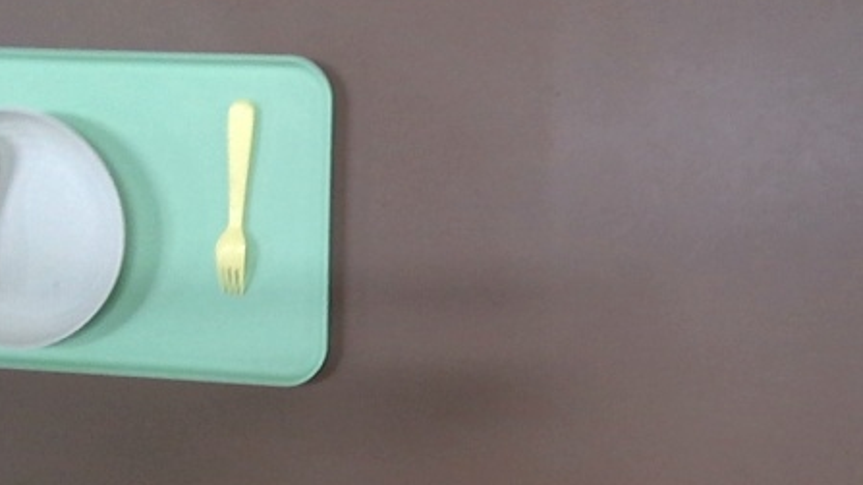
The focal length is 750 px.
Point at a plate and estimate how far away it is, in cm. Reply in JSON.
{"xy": [47, 238], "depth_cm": 62.2}
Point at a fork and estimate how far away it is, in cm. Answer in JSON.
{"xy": [240, 122], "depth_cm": 59.5}
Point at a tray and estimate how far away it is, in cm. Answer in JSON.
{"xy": [149, 109], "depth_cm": 60.8}
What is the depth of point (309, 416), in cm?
62.0
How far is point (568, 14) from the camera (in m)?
0.573
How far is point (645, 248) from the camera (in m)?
0.583
